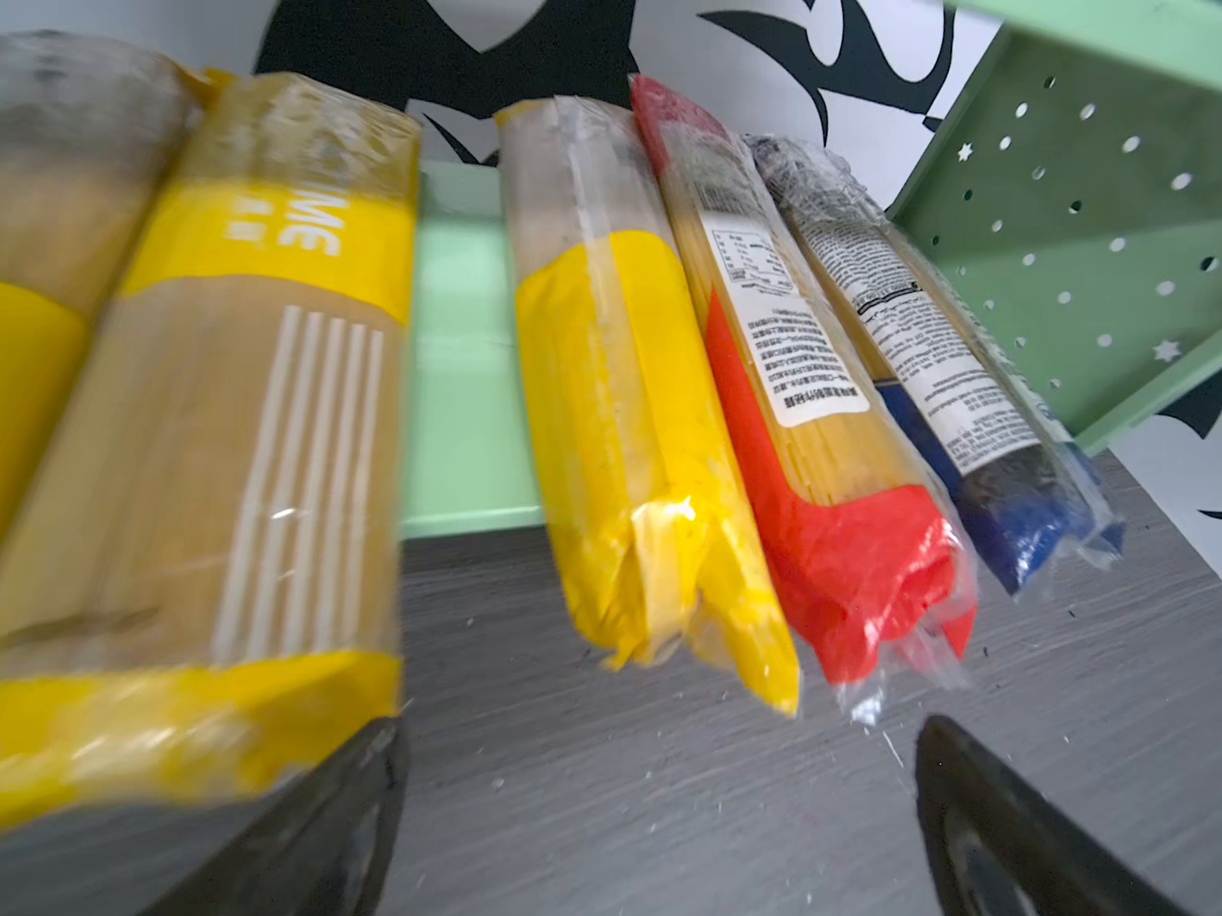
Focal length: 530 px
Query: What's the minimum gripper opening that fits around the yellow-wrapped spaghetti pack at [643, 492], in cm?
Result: 6.0 cm
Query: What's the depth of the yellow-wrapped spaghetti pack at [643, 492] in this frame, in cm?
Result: 13.4 cm
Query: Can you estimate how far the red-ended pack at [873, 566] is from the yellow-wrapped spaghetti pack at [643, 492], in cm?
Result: 6.8 cm
